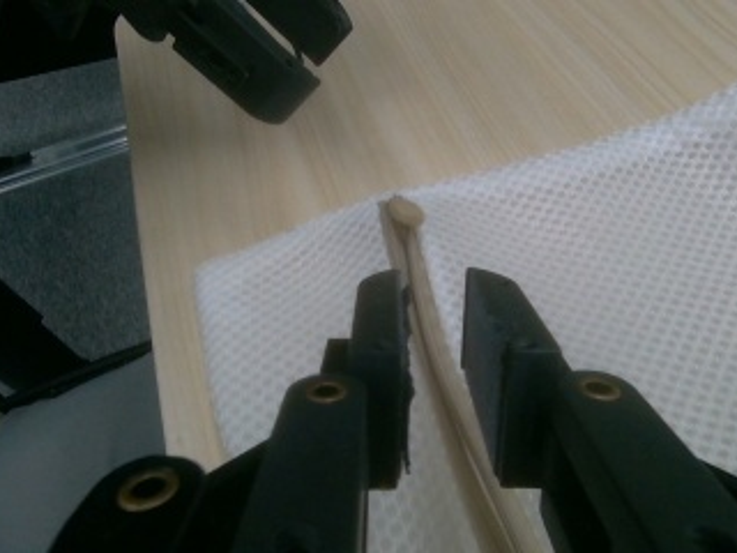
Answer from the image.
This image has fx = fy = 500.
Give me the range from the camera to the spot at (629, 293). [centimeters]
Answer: 16
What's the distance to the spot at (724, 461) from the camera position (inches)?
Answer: 5
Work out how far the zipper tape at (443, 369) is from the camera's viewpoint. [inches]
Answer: 6
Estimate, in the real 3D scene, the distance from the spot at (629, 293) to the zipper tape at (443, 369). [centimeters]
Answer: 7
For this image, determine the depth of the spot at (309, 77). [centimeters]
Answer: 16
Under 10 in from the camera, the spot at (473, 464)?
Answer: Yes
